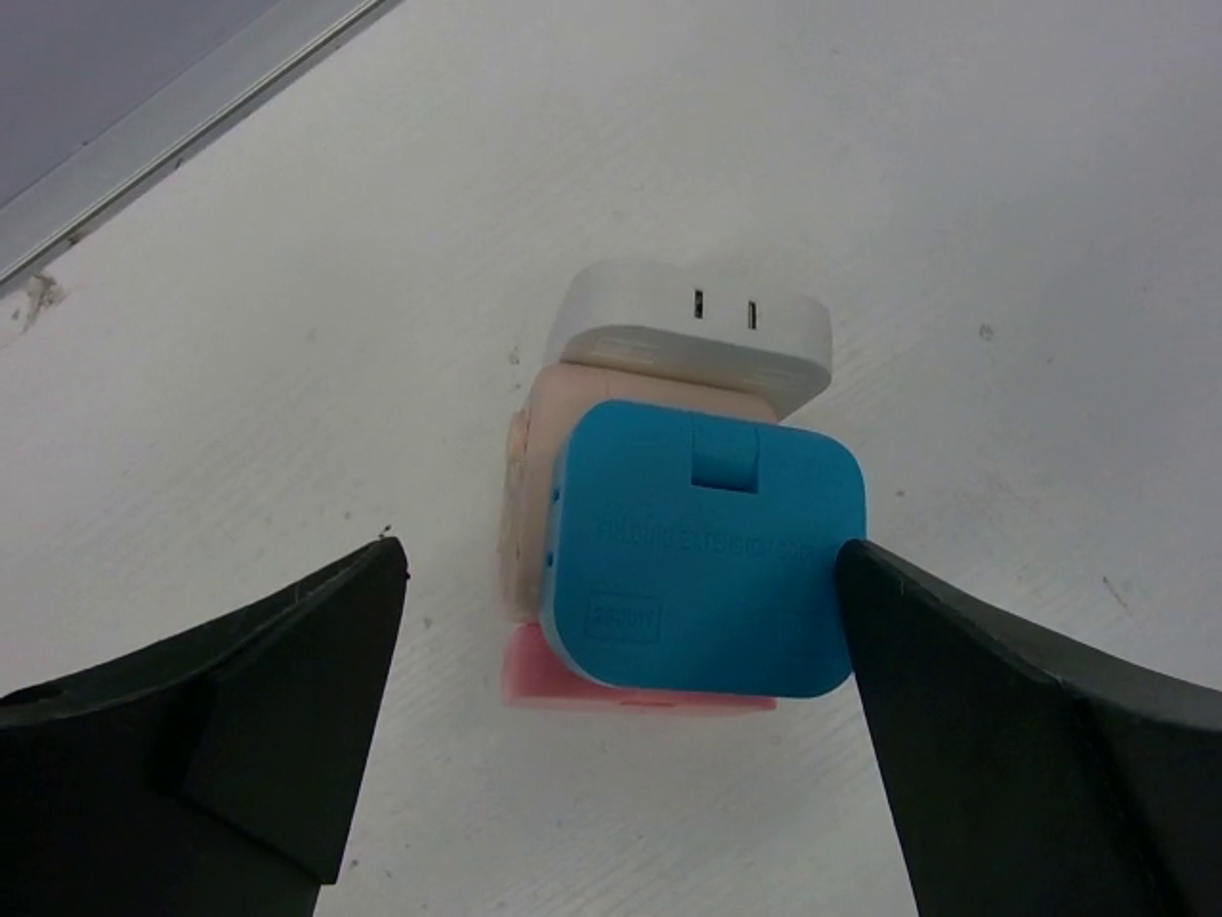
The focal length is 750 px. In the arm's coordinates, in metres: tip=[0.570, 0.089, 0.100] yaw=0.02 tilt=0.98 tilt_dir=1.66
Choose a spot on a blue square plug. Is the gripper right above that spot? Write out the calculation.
Blue square plug: pixel (705, 554)
Where the gripper would land: (619, 560)
Offset right in the picture ≈ 0.017 m
Offset up in the picture ≈ 0.001 m
Picture right, in the arm's axes = (cos(yaw), sin(yaw)) = (cos(0.02), sin(0.02)) = (1.000, 0.020)
Picture up, in the arm's axes = (-sin(yaw), cos(yaw)) = (-0.020, 1.000)
Move = offset right × picture right + offset up × picture up = 0.017 × (1.000, 0.020) + 0.001 × (-0.020, 1.000) = (0.017, 0.001) m
New position = tip + move = (0.570, 0.089) + (0.017, 0.001) = (0.587, 0.090) m
Length of the move = √(0.017² + 0.001²) = 0.017 m
Lined up (within 0.02 m)? 0.017 < 0.02, so yes
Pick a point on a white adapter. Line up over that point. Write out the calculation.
White adapter: pixel (697, 325)
Where the gripper would land: (619, 560)
Offset right in the picture ≈ 0.016 m
Offset up in the picture ≈ 0.047 m
Picture right, in the arm's axes = (cos(yaw), sin(yaw)) = (cos(0.02), sin(0.02)) = (1.000, 0.020)
Picture up, in the arm's axes = (-sin(yaw), cos(yaw)) = (-0.020, 1.000)
Move = offset right × picture right + offset up × picture up = 0.016 × (1.000, 0.020) + 0.047 × (-0.020, 1.000) = (0.015, 0.047) m
New position = tip + move = (0.570, 0.089) + (0.015, 0.047) = (0.585, 0.136) m
Length of the move = √(0.015² + 0.047²) = 0.049 m
Lined up already (within 0.02 m)? 0.049 ≥ 0.02, so no
